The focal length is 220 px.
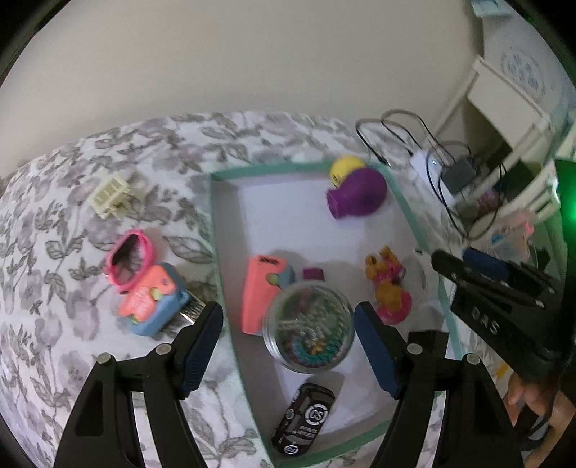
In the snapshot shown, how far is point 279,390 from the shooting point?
0.16m

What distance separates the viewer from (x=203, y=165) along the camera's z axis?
0.25 m

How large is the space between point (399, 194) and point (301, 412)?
26.2cm

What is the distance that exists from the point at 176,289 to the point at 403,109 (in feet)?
1.71

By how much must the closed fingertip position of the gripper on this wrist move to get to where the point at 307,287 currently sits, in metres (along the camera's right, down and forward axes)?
(0.014, -0.007, 0.024)

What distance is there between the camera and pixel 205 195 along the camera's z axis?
23.0 centimetres

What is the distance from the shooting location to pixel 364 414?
158 mm

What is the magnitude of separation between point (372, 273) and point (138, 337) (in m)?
0.22

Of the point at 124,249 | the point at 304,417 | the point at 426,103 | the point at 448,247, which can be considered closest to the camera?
the point at 304,417

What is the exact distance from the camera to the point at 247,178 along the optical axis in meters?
0.23

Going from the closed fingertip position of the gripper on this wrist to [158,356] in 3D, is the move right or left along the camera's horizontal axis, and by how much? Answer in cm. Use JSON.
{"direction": "left", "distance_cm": 4.5}

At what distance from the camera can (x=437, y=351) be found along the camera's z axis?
0.515 ft

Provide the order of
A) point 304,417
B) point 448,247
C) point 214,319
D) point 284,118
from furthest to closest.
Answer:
point 284,118
point 448,247
point 304,417
point 214,319

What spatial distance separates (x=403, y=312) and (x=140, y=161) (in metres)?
0.36

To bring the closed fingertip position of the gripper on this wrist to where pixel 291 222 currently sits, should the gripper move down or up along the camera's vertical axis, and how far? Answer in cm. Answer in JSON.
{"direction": "up", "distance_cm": 6.1}

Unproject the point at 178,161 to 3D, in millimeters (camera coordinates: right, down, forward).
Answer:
(-140, -111, 244)

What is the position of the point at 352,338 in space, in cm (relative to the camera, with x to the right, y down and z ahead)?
(4.9, 6.8, 15.1)

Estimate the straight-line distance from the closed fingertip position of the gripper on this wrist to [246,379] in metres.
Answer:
0.09

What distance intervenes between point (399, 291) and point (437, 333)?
61 mm

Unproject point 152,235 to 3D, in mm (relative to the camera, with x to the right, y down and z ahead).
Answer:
(-141, -13, 200)

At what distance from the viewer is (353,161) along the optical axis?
230 mm

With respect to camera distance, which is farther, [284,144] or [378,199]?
[284,144]

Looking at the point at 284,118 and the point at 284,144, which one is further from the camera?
the point at 284,118

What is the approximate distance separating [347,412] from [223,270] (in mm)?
179

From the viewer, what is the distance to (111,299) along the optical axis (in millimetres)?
164

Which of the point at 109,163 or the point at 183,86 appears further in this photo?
the point at 183,86

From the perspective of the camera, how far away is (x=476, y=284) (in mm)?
100
